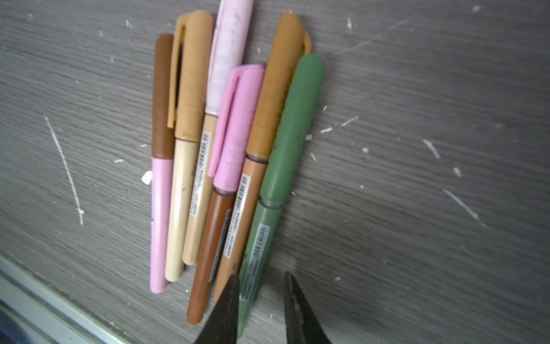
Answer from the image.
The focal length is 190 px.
Is pixel [302, 310] nearer the camera than pixel [254, 142] is?
yes
Is pixel [106, 131] nearer the camera than pixel [453, 310] is?
no
What's the distance to the green pen located at [286, 134] from the camera position in centimetres? Reply in plain English.
The camera is 8.3 centimetres from the green pen located at [286, 134].
is pixel [204, 123] closer than 20 centimetres to the camera
yes
How far is it from pixel [254, 142] over to the green pen located at [286, 134] in centimetres? Reply in plain English.
1.6 centimetres or so.
How far from pixel [410, 233] is pixel [300, 51] in centimetres? Reply in plain English.
They're about 9.2 centimetres apart.
What is the distance between the camera and pixel [300, 51] in centimetres? Reply in plain English.
8.5 centimetres.
How far does the camera sit from pixel [410, 233] in centimetres? Reply in plain English.
Roughly 8.8 centimetres.
